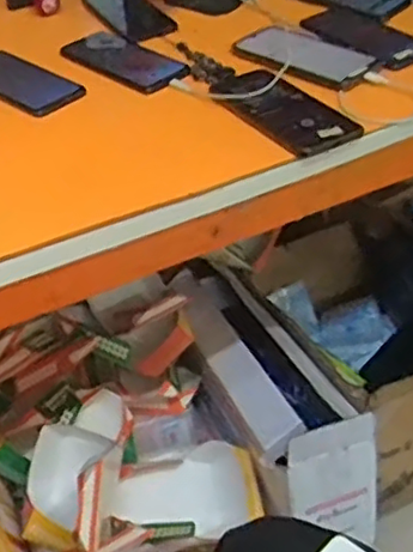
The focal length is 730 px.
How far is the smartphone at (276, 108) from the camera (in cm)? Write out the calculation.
Opposite edges: (224, 78), (339, 146)
Actual size parallel to the image plane ≈ 14.0 cm
Apparent size = √((339 − 224)² + (146 − 78)²) = 134 px
Distance = focal length × actual size ÷ apparent size = 730 × 14.0 ÷ 134 = 76.3 cm
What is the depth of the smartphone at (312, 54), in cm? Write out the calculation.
Opposite edges: (247, 36), (364, 77)
Actual size parallel to the image plane ≈ 14.5 cm
Apparent size = √((364 − 247)² + (77 − 36)²) = 124 px
Distance = focal length × actual size ÷ apparent size = 730 × 14.5 ÷ 124 = 85.4 cm
